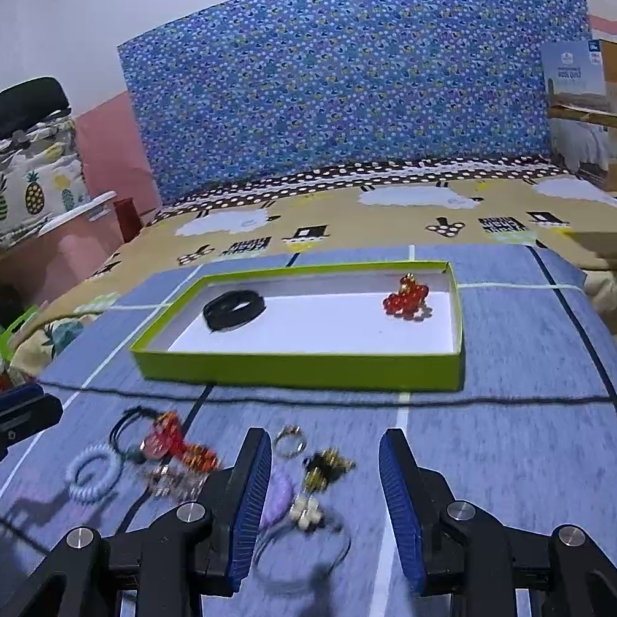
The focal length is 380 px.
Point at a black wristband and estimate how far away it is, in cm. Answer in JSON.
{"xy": [234, 308], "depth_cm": 40.0}
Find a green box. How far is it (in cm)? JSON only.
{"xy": [286, 369], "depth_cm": 27.1}
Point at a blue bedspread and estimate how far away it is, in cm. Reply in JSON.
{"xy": [551, 436], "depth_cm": 19.8}
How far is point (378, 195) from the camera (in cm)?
101.8
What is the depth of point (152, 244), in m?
0.989
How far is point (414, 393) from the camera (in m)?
0.255
